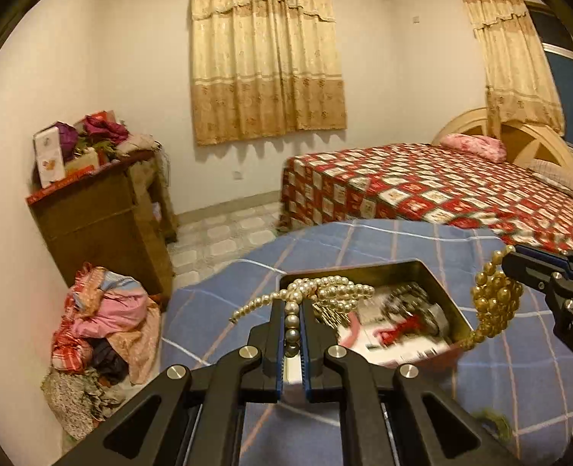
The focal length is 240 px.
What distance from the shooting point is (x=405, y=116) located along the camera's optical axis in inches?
97.28

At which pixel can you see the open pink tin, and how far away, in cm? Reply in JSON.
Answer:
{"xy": [456, 318], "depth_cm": 19.4}

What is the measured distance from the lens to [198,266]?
146.3 cm

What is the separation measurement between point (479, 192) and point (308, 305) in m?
0.922

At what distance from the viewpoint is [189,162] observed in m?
1.933

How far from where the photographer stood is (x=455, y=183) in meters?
0.723

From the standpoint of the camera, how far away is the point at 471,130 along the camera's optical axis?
64.65 inches

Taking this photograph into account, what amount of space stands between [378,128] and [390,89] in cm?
56.7

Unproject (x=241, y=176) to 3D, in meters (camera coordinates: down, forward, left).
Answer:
(-0.545, 2.176, 0.433)

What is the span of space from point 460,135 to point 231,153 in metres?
2.134

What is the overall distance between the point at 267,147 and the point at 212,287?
6.657 ft

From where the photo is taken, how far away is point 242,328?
0.261 metres

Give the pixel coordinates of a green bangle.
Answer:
(491, 419)

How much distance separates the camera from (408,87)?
2.229 m

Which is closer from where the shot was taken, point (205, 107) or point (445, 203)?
point (445, 203)

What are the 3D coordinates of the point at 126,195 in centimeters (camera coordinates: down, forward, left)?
(-16.9, 82.4, 68.0)

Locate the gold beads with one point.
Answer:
[501,297]

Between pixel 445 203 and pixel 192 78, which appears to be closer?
pixel 445 203

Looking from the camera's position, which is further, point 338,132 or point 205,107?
point 338,132

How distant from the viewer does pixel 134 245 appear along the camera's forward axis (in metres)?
0.913

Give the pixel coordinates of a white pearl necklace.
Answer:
[327, 289]
